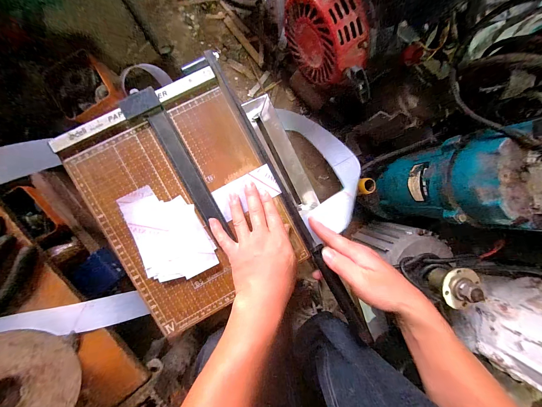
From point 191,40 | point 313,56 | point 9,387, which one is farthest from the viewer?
point 191,40

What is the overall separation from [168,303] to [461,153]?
455mm

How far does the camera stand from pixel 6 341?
237 millimetres

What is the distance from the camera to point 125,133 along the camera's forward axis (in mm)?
335

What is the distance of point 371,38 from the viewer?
36.7cm

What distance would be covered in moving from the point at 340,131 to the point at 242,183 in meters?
0.33

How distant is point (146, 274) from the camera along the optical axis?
1.106 ft

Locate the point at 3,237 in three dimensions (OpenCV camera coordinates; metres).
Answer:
(-0.354, 0.045, 0.308)

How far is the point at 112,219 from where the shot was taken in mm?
335

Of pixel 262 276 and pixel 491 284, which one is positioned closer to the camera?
pixel 262 276

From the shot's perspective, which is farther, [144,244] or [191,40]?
[191,40]

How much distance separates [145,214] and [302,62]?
40.9 cm

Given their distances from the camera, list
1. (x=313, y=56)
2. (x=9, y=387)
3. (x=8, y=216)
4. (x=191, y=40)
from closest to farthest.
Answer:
(x=9, y=387) < (x=8, y=216) < (x=313, y=56) < (x=191, y=40)

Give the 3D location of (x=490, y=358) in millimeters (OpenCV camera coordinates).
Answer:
(382, 269, 404)

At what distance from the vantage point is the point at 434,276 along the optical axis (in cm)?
38.7

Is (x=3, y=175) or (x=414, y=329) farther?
(x=3, y=175)

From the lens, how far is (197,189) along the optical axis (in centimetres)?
34.2

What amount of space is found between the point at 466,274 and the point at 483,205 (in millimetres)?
130

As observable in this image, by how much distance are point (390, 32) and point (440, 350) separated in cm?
43.7

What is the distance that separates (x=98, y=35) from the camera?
0.50m

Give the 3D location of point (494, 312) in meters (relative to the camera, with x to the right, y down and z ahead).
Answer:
(0.382, 0.187, 0.398)

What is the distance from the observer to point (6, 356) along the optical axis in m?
0.23

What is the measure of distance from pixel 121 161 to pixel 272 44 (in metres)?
0.43
